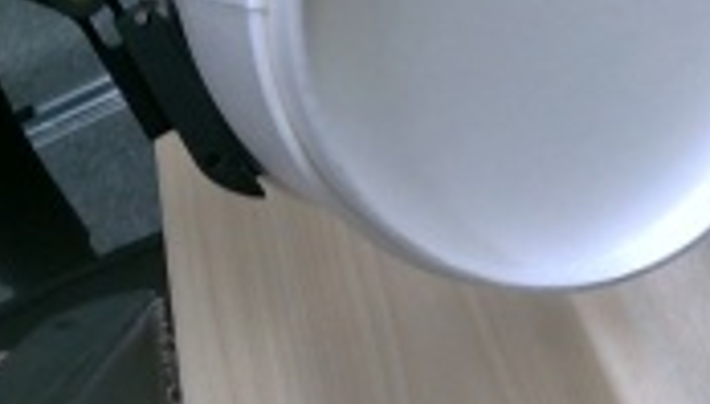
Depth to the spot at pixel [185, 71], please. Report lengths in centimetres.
about 15.5 centimetres

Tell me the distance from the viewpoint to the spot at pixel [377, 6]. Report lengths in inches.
about 3.8 inches

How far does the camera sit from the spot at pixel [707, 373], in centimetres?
about 19.7 centimetres

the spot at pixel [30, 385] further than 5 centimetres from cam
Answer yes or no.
yes

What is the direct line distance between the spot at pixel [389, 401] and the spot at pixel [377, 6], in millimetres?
about 146 millimetres

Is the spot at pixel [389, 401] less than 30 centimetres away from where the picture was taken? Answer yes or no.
yes

